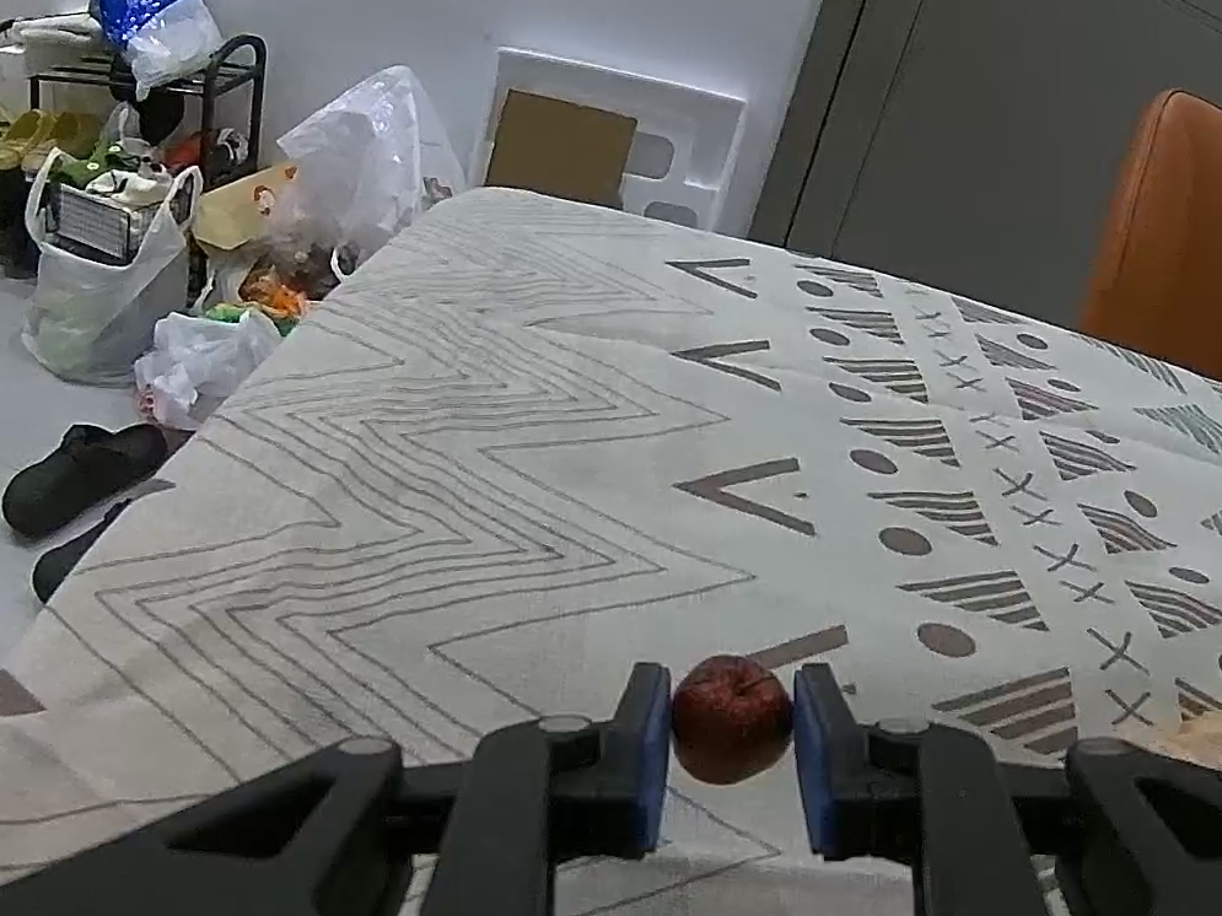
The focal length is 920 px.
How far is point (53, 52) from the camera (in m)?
1.232
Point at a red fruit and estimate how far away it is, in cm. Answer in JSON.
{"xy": [728, 710], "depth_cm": 13.7}
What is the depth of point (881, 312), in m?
0.438
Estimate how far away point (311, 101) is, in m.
1.491
